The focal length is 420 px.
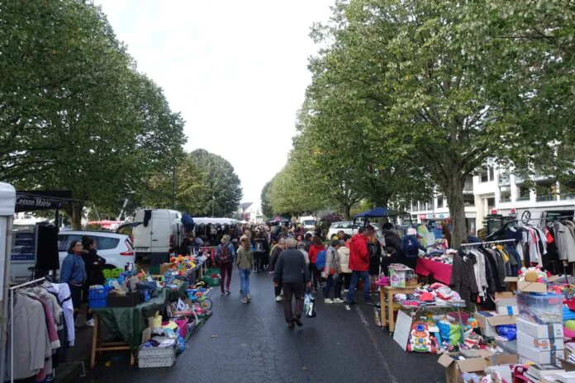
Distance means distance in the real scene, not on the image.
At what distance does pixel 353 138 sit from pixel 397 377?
14.2m

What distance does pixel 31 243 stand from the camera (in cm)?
1051

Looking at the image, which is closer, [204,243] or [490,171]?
[204,243]

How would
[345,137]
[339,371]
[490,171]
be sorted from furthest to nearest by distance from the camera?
[490,171]
[345,137]
[339,371]

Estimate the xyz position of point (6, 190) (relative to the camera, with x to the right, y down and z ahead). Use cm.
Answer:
(-314, -1, 467)

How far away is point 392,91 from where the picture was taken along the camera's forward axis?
16562 mm

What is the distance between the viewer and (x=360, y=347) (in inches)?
277

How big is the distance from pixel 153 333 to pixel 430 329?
4590mm

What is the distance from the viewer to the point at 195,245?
739 inches

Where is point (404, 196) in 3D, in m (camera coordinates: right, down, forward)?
(8.15, 0.32, 29.22)

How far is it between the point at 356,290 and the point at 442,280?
11.9 ft

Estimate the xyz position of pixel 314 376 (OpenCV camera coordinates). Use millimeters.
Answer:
(366, 2527, 5707)

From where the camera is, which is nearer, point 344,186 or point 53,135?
point 53,135

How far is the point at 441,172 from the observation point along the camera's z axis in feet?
61.6

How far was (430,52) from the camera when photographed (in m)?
14.8

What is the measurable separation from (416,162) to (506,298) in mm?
13256

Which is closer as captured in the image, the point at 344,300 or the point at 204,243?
the point at 344,300

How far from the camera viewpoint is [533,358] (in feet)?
15.1

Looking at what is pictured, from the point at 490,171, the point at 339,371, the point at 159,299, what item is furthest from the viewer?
the point at 490,171

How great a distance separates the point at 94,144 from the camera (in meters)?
16.6

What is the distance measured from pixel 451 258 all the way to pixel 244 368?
5800 mm

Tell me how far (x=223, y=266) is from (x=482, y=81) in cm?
890

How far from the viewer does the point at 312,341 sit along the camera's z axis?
746 cm
